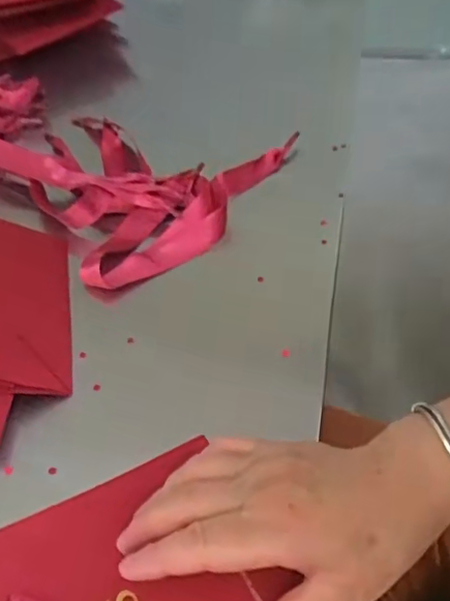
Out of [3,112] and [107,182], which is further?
[3,112]

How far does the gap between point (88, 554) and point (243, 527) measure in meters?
0.09

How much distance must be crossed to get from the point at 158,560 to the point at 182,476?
0.04 m

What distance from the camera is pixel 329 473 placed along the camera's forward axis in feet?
0.94

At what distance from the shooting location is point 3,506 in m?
0.34

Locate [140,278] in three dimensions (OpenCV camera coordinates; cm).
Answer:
(-6.1, -1.5, 41.9)

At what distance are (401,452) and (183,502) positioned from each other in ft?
0.35

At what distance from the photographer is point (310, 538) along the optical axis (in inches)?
10.23

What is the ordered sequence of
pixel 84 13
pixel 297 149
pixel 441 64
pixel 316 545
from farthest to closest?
pixel 441 64, pixel 84 13, pixel 297 149, pixel 316 545

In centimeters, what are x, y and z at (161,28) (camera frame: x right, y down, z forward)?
(-8.4, -35.6, 79.1)

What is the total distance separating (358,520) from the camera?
0.27 metres

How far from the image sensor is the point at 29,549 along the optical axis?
0.934 ft

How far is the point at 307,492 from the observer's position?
0.27m

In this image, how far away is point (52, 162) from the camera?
0.49 metres

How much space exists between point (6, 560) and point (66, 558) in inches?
1.16

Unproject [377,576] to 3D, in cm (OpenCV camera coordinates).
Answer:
(6.8, 12.5, 26.8)

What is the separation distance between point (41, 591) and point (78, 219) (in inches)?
10.76

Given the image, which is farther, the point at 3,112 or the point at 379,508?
the point at 3,112

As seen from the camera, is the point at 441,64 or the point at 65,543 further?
the point at 441,64

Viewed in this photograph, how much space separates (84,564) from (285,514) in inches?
4.12

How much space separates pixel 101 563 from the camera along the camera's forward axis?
0.29 m

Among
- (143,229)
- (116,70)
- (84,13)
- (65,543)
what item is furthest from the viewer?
(116,70)

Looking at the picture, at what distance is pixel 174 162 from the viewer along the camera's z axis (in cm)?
96.6
